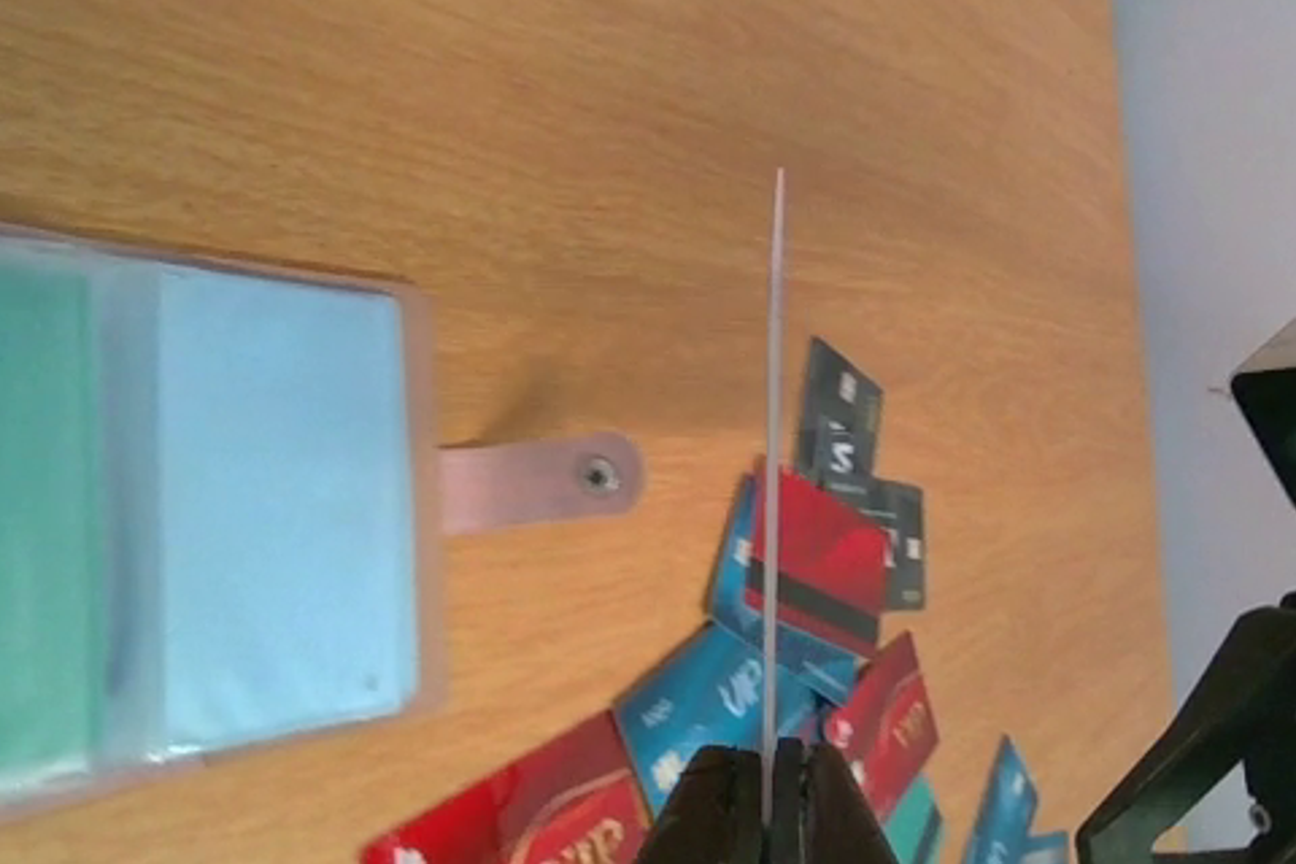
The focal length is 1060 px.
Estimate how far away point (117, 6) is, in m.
0.212
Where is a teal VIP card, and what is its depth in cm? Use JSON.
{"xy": [1, 479], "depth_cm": 17.8}
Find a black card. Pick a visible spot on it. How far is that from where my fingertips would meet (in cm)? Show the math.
Where the fingertips would meet: at (765, 803), depth ≈ 9.5 cm
Black card: at (895, 503), depth ≈ 44.9 cm
Forward = object depth - fingertip depth = 44.9 - 9.5 = 35.4 cm
Right of the fingertips ≈ 5.7 cm
Down from the fingertips ≈ -0.2 cm
Straight-line distance = √(forward² + right² + down²) = √(35.4² + 5.7² + (-0.2)²) = 35.9 cm
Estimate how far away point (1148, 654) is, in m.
0.718
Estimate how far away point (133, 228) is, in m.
0.211
